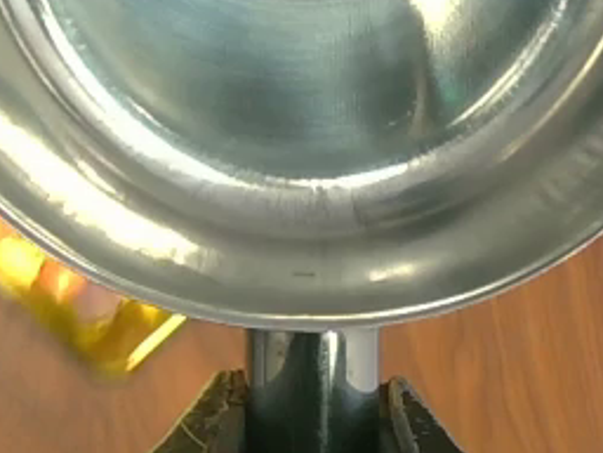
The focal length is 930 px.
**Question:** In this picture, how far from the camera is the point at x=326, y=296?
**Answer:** around 11 centimeters

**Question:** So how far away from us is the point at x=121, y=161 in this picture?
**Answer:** around 12 centimeters

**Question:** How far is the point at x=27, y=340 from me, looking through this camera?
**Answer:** around 38 centimeters

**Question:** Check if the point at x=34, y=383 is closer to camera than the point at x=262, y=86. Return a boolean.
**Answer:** false

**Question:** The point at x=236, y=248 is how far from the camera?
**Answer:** around 12 centimeters

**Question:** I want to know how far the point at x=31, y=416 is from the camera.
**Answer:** around 39 centimeters

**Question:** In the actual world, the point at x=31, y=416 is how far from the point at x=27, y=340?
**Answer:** around 4 centimeters

